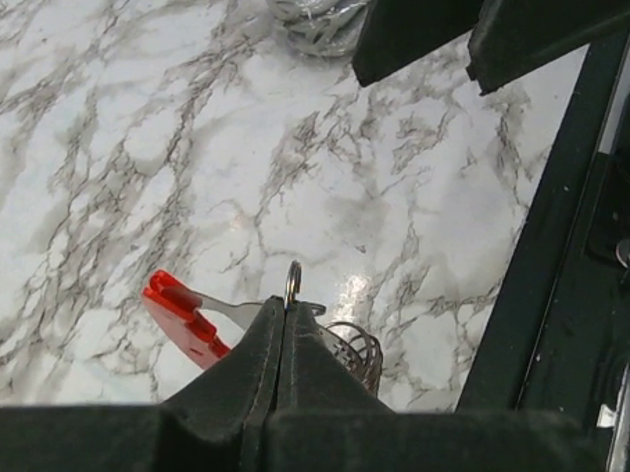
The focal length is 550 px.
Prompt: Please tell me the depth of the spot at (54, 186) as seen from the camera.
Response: Around 0.475 m.

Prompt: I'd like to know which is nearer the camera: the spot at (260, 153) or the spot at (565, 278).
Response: The spot at (565, 278).

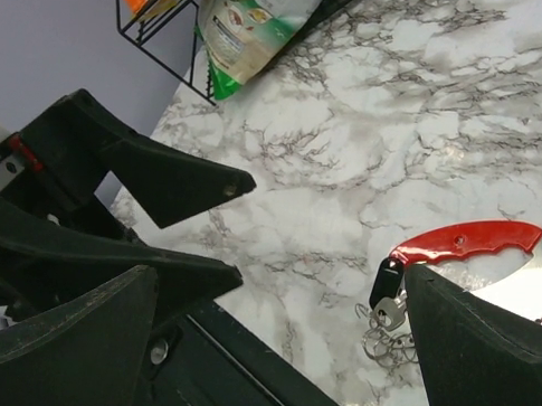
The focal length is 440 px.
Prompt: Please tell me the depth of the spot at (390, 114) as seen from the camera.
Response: Around 0.444 m.

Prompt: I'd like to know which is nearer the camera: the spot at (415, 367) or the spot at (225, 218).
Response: The spot at (415, 367).

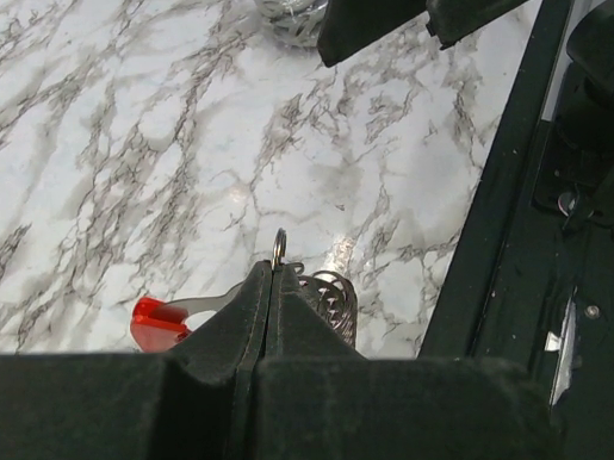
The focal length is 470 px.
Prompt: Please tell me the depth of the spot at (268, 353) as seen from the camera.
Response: Around 0.081 m.

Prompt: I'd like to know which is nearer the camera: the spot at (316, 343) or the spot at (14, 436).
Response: The spot at (14, 436).

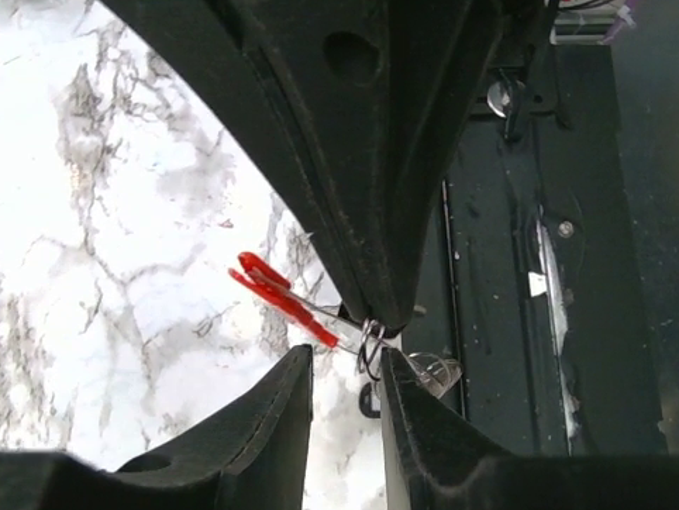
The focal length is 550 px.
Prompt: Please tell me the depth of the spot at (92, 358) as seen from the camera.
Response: Around 0.343 m.

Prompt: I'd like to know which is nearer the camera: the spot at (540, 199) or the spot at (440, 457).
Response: The spot at (440, 457).

